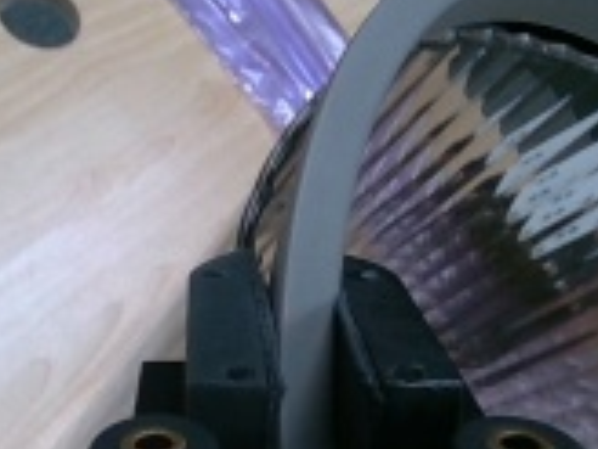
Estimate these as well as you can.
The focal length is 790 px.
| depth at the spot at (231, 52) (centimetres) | 51.3 |
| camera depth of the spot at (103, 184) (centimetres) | 42.6 |
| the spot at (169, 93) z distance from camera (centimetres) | 47.7 |
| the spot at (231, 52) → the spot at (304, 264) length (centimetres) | 43.6 |
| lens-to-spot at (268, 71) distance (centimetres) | 51.8 |
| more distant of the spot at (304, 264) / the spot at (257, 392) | spot at (304, 264) |
